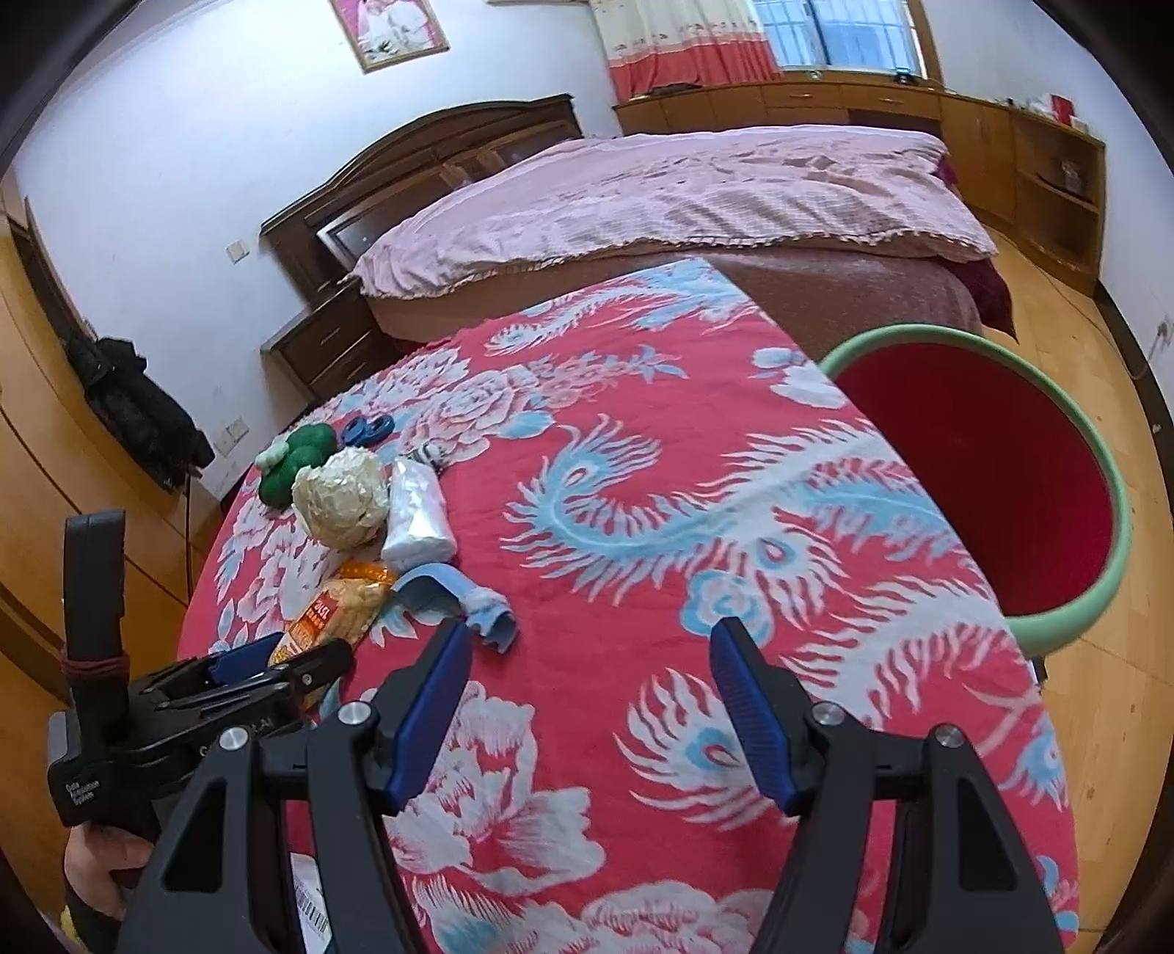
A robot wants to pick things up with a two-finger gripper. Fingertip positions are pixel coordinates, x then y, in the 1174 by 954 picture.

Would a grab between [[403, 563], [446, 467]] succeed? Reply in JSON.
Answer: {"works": false, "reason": "finger_hits_object"}

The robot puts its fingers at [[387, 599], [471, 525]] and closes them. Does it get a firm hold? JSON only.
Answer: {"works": true}

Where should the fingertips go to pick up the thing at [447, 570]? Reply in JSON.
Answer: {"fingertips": [[384, 602], [477, 531]]}

